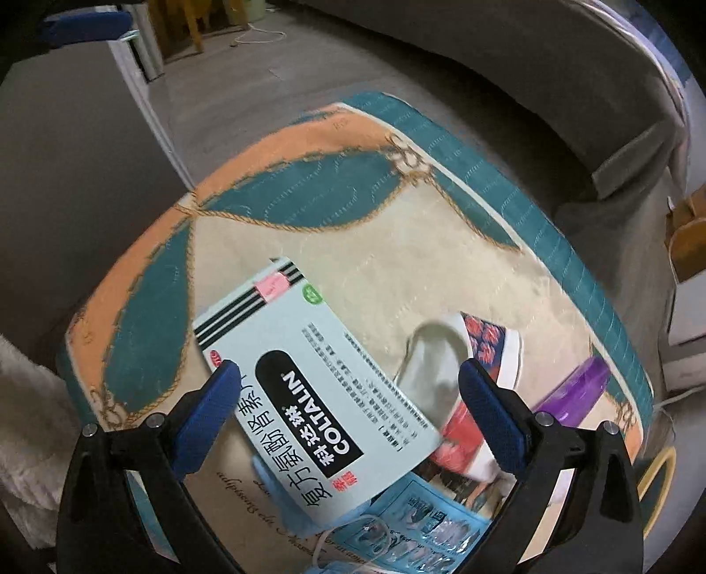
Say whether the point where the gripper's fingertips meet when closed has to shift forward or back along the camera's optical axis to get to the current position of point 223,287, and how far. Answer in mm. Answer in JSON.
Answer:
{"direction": "forward", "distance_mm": 31}

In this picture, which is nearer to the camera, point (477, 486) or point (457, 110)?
point (477, 486)

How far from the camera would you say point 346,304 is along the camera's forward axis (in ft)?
0.54

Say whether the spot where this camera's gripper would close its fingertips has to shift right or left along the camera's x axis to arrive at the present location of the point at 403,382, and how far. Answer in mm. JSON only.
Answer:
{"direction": "right", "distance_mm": 31}

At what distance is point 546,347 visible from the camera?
0.16m

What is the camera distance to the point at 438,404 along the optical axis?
13.3 centimetres

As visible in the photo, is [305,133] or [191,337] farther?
[305,133]

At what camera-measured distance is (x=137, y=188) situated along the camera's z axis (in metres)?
0.24

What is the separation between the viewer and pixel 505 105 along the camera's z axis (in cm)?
62.3

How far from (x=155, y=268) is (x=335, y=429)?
16.1 centimetres

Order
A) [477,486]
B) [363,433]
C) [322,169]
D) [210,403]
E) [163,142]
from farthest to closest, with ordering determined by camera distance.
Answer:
[163,142] > [322,169] > [477,486] > [363,433] > [210,403]

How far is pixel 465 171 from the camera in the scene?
0.629 feet

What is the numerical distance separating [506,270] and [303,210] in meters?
0.15

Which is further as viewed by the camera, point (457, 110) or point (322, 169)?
point (457, 110)

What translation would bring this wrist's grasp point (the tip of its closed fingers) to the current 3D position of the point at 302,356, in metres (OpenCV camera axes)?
(-0.023, -0.005, -0.007)

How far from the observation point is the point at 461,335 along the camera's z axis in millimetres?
140

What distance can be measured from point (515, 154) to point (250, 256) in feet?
2.30

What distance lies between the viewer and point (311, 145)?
195 millimetres

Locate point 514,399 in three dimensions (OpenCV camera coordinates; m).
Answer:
(0.056, 0.038, 0.075)

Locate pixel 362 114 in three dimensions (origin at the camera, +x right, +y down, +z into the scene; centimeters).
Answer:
(1.2, -15.6, 20.7)

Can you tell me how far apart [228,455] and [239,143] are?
1.875 ft

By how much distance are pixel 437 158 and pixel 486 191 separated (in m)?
0.05

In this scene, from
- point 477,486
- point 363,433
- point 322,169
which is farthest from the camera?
point 322,169

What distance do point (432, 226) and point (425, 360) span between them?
0.09 meters

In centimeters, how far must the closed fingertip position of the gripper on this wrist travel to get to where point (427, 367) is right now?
4.7

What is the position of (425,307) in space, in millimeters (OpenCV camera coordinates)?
(48, 12, 167)

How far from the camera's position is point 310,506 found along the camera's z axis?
0.292ft
